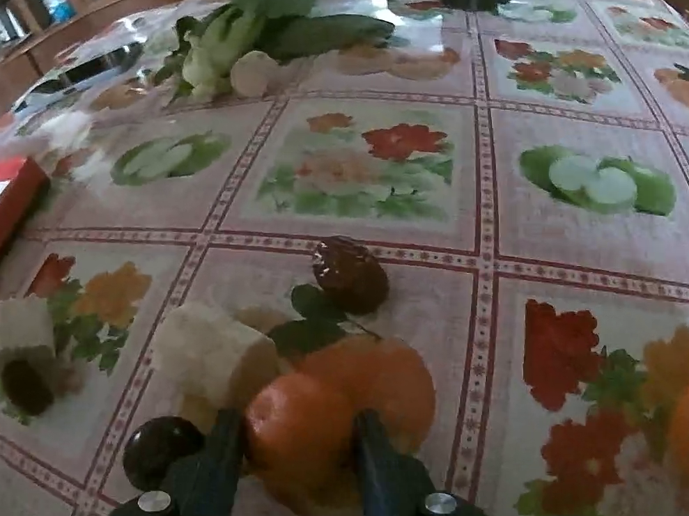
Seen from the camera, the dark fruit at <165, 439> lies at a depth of 12.2cm.
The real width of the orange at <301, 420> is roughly 2.7cm.
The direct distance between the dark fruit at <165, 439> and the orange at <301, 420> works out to 4.5cm.
